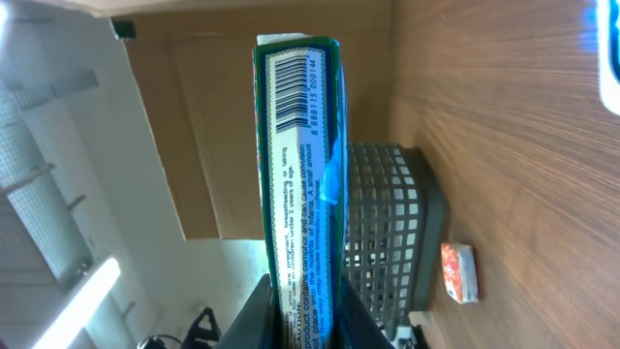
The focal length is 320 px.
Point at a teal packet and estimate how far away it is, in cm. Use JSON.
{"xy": [300, 97], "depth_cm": 6.7}
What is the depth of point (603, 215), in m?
0.219
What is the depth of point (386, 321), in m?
0.644
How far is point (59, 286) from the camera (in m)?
2.281
